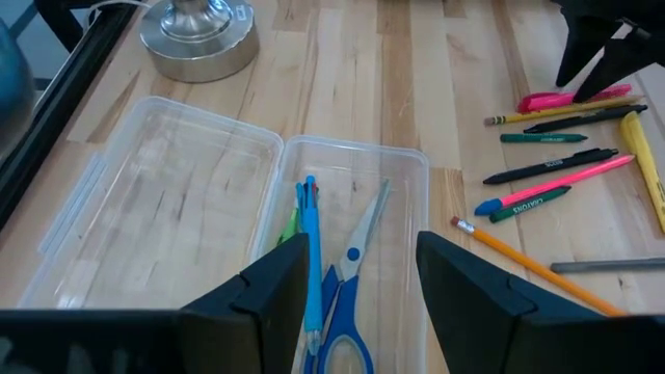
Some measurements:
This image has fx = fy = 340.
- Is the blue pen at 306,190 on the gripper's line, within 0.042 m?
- nope
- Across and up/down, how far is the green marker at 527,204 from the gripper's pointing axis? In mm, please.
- 162 mm to the right; 59 mm down
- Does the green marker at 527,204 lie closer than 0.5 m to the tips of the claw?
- yep
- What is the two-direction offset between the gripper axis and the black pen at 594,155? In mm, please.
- 244 mm to the right; 24 mm down
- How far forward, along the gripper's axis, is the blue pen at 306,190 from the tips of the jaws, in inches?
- 7.3 in
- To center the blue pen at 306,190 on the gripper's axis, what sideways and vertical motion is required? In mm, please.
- 36 mm to the left; 47 mm down
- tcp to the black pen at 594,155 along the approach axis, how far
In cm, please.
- 22.4 cm
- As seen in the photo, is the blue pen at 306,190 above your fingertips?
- yep
